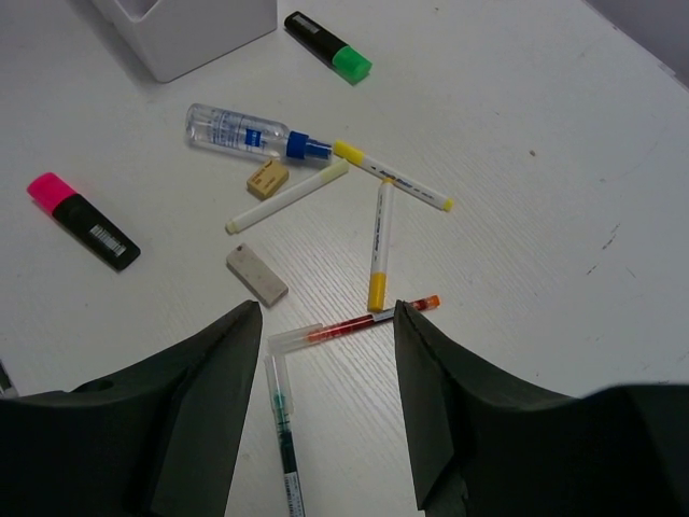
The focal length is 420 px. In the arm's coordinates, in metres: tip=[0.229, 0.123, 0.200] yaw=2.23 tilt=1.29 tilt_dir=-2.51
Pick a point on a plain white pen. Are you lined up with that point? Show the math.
Plain white pen: at (286, 198)
Spot straight below the gripper: (311, 381)
Offset right in the image ≈ -0.028 m
Offset up in the image ≈ 0.152 m
Image right, in the arm's axes = (cos(yaw), sin(yaw)) = (cos(2.23), sin(2.23)) = (-0.612, 0.790)
Image up, in the arm's axes = (-sin(yaw), cos(yaw)) = (-0.790, -0.612)
Move = offset right × image right + offset up × image up = -0.028 × (-0.612, 0.790) + 0.152 × (-0.790, -0.612) = (-0.103, -0.115) m
Goal = tip + move = (0.229, 0.123) + (-0.103, -0.115) = (0.126, 0.008) m
Length of the move = √((-0.103)² + (-0.115)²) = 0.154 m
Lined up (within 0.02 m)? 0.154 ≥ 0.02, so no
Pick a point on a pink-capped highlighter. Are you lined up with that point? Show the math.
Pink-capped highlighter: at (84, 220)
Spot straight below the gripper: (311, 381)
Offset right in the image ≈ -0.187 m
Offset up in the image ≈ 0.118 m
Image right, in the arm's axes = (cos(yaw), sin(yaw)) = (cos(2.23), sin(2.23)) = (-0.612, 0.790)
Image up, in the arm's axes = (-sin(yaw), cos(yaw)) = (-0.790, -0.612)
Move = offset right × image right + offset up × image up = -0.187 × (-0.612, 0.790) + 0.118 × (-0.790, -0.612) = (0.021, -0.220) m
Goal = tip + move = (0.229, 0.123) + (0.021, -0.220) = (0.250, -0.097) m
Length of the move = √(0.021² + (-0.220)²) = 0.221 m
Lined up (within 0.02 m)? 0.221 ≥ 0.02, so no
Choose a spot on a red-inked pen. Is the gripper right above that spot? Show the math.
Red-inked pen: at (355, 323)
Spot straight below the gripper: (311, 381)
Offset right in the image ≈ 0.034 m
Offset up in the image ≈ 0.045 m
Image right, in the arm's axes = (cos(yaw), sin(yaw)) = (cos(2.23), sin(2.23)) = (-0.612, 0.790)
Image up, in the arm's axes = (-sin(yaw), cos(yaw)) = (-0.790, -0.612)
Move = offset right × image right + offset up × image up = 0.034 × (-0.612, 0.790) + 0.045 × (-0.790, -0.612) = (-0.056, -0.001) m
Goal = tip + move = (0.229, 0.123) + (-0.056, -0.001) = (0.173, 0.122) m
Length of the move = √((-0.056)² + (-0.001)²) = 0.056 m
Lined up (within 0.02 m)? 0.056 ≥ 0.02, so no
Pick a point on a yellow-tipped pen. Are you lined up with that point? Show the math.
Yellow-tipped pen: at (397, 179)
Spot straight below the gripper: (311, 381)
Offset right in the image ≈ 0.071 m
Offset up in the image ≈ 0.179 m
Image right, in the arm's axes = (cos(yaw), sin(yaw)) = (cos(2.23), sin(2.23)) = (-0.612, 0.790)
Image up, in the arm's axes = (-sin(yaw), cos(yaw)) = (-0.790, -0.612)
Move = offset right × image right + offset up × image up = 0.071 × (-0.612, 0.790) + 0.179 × (-0.790, -0.612) = (-0.185, -0.053) m
Goal = tip + move = (0.229, 0.123) + (-0.185, -0.053) = (0.044, 0.070) m
Length of the move = √((-0.185)² + (-0.053)²) = 0.192 m
Lined up (within 0.02 m)? 0.192 ≥ 0.02, so no
